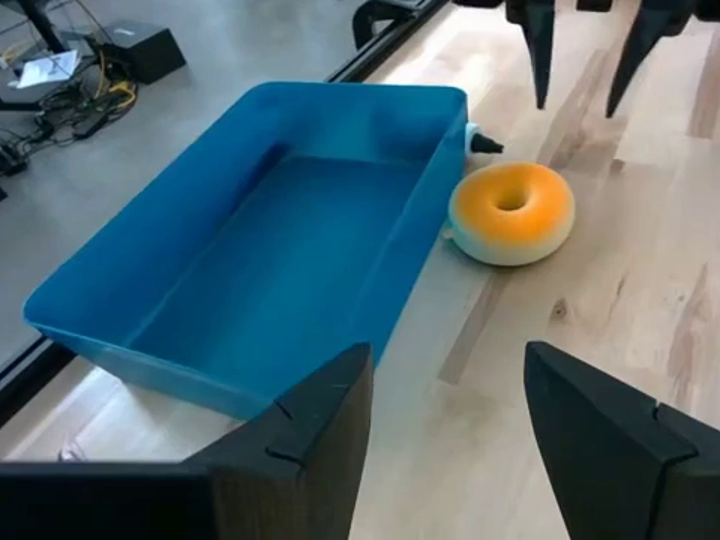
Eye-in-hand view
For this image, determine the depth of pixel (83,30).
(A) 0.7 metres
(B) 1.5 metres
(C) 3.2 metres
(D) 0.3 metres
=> (C) 3.2 metres
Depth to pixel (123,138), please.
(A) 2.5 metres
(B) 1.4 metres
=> (A) 2.5 metres
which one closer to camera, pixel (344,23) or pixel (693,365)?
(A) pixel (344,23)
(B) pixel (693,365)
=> (B) pixel (693,365)
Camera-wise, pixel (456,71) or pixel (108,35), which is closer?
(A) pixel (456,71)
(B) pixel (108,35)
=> (A) pixel (456,71)
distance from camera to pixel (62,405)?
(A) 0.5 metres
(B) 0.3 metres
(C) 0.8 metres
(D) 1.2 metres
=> (B) 0.3 metres
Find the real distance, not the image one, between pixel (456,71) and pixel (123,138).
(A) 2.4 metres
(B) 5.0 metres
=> (A) 2.4 metres
